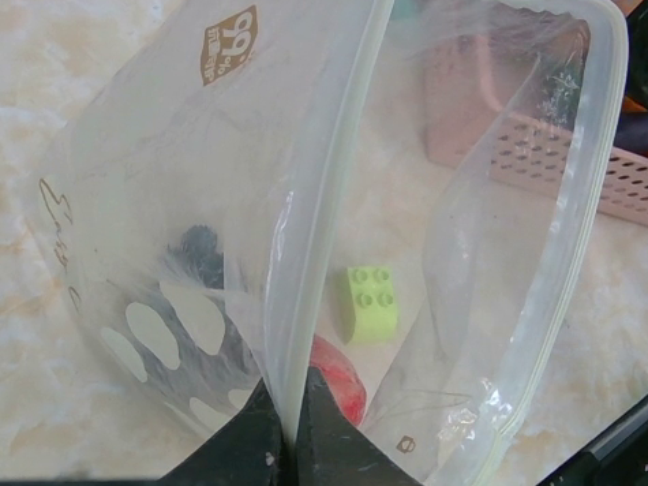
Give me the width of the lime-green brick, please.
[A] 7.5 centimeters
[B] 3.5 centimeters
B
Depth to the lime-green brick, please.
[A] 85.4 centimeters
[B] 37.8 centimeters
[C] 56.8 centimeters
B
